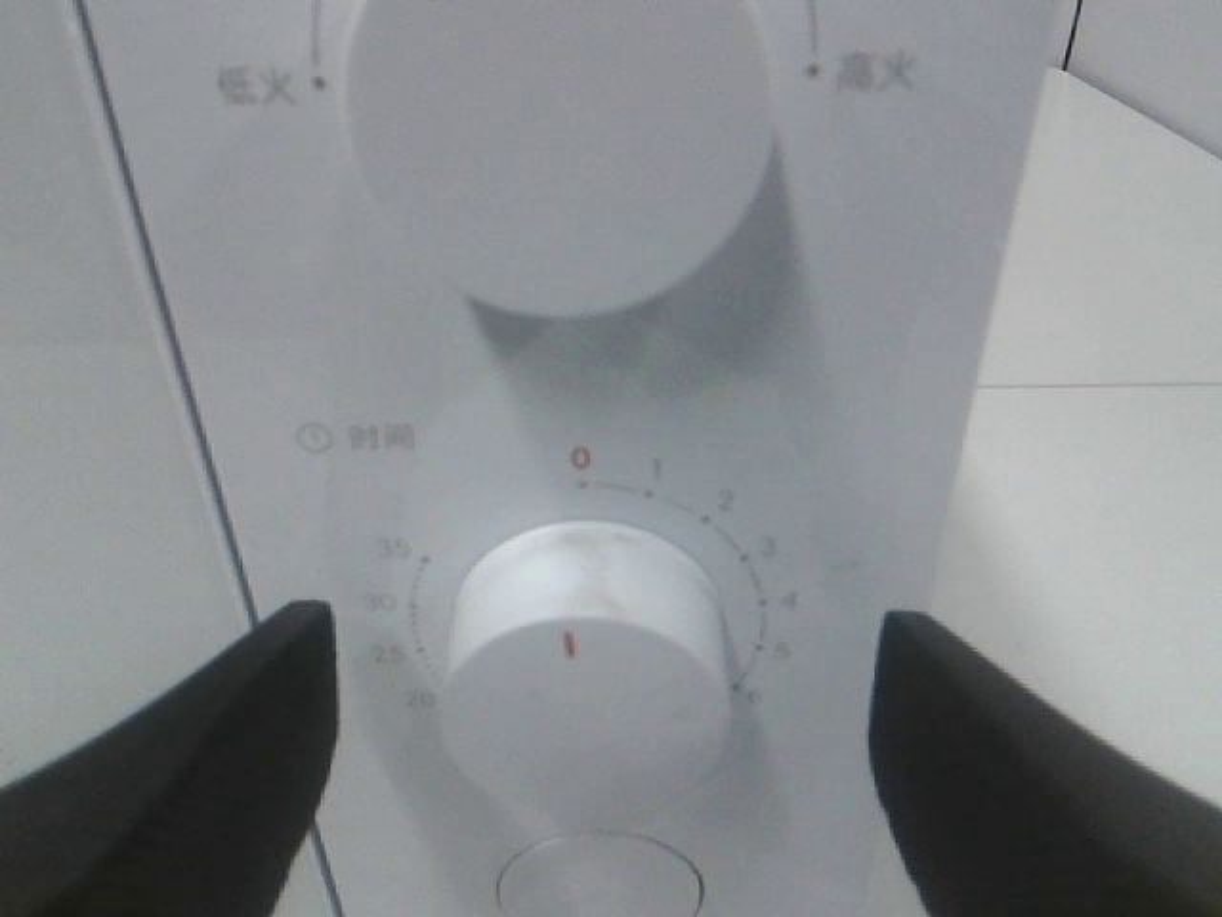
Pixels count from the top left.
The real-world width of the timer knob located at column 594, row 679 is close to 3.4 centimetres.
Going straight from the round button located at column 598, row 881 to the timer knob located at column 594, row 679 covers 6.7 centimetres.
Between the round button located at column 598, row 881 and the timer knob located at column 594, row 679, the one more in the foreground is the timer knob.
